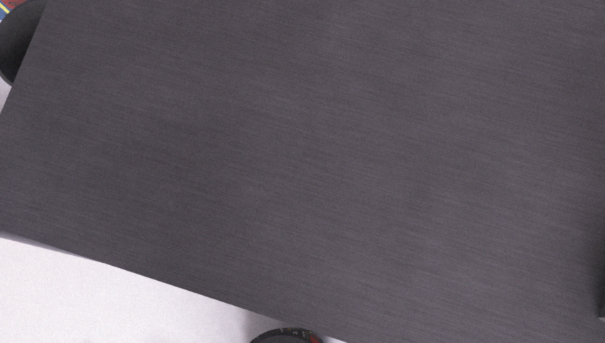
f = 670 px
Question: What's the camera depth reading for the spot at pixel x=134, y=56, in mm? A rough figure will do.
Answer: 353 millimeters

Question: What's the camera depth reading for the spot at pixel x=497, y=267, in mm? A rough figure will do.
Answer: 318 millimeters

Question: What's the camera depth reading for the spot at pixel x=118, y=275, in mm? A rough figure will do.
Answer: 648 millimeters

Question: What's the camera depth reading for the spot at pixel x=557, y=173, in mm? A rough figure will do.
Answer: 326 millimeters

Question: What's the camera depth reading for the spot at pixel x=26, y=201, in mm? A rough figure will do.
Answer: 339 millimeters

